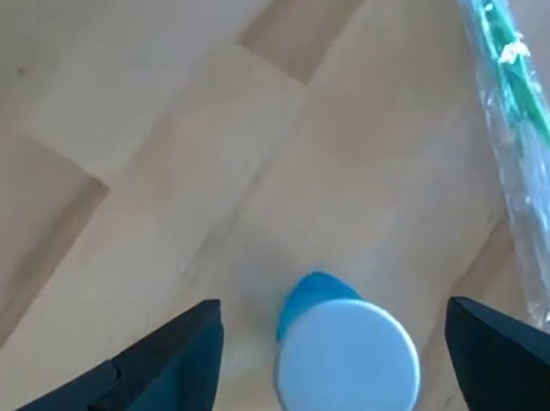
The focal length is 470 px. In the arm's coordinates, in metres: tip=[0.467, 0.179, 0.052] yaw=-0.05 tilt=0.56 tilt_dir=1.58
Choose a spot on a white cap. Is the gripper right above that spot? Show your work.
White cap: pixel (347, 372)
Going straight down, the gripper lands at: (342, 313)
Gap right in the image ≈ -0.001 m
Gap up in the image ≈ -0.010 m
Image right, in the arm's axes = (cos(yaw), sin(yaw)) = (cos(-0.05), sin(-0.05)) = (0.999, -0.050)
Image up, in the arm's axes = (-sin(yaw), cos(yaw)) = (0.050, 0.999)
Move = gap right × image right + gap up × image up = -0.001 × (0.999, -0.050) + (-0.010) × (0.050, 0.999) = (-0.001, -0.010) m
Goal = tip + move = (0.467, 0.179) + (-0.001, -0.010) = (0.466, 0.169) m
Distance to move = √((-0.001)² + (-0.010)²) = 0.010 m
Lined up (within 0.02 m)? 0.010 < 0.02, so yes
